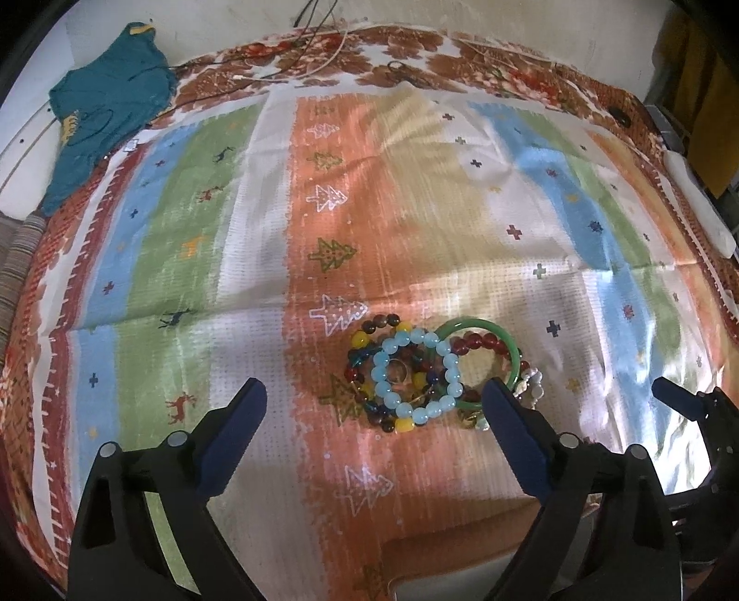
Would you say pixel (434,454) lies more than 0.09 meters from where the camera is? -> yes
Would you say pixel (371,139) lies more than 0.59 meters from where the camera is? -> no
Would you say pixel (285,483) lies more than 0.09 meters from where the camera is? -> yes
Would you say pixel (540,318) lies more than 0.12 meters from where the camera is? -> yes
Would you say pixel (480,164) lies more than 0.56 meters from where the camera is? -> no
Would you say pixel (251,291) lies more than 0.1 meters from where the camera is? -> yes
